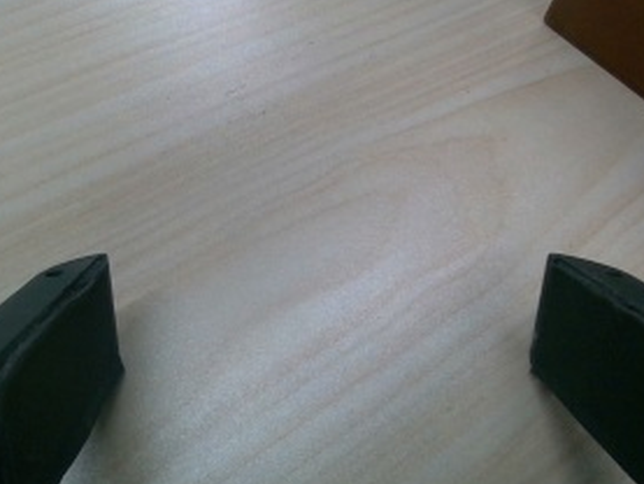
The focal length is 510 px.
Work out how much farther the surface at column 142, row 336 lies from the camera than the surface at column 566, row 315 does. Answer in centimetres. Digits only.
2.2
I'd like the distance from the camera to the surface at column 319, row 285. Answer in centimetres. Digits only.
12.3
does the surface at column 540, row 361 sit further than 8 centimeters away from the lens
yes
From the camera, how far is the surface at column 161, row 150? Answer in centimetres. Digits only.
13.6
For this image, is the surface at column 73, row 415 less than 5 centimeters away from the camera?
no
